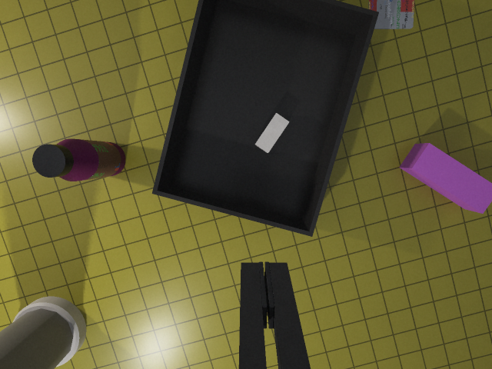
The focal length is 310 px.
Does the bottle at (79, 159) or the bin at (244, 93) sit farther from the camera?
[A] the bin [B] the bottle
A
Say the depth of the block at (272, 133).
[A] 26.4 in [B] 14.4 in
B
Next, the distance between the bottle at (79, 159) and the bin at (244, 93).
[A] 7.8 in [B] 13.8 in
A
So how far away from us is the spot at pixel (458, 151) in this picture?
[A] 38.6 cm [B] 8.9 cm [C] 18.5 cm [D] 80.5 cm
A
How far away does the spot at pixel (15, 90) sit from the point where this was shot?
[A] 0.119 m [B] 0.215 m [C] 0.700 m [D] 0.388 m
D
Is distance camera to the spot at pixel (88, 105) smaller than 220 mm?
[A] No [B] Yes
A
